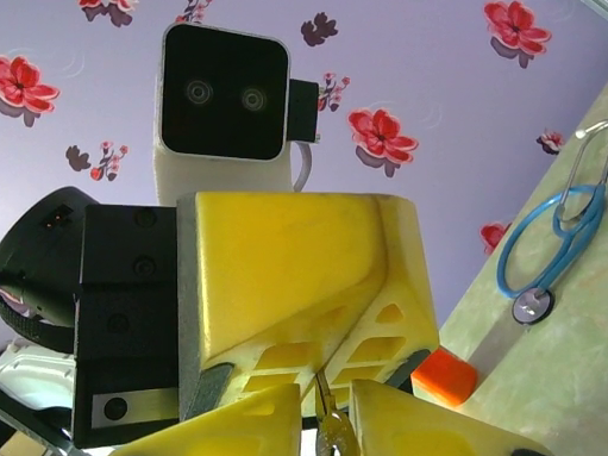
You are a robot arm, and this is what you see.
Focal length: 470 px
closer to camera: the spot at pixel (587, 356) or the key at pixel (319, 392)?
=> The key at pixel (319, 392).
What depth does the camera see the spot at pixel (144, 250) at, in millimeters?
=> Close to 135 mm.
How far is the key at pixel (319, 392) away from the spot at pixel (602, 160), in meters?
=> Around 0.569 m.
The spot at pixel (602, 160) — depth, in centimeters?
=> It's 53.2 cm away.
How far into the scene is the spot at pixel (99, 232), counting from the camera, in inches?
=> Its depth is about 5.2 in.
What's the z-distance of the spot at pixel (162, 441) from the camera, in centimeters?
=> I'd say 7.0 cm.
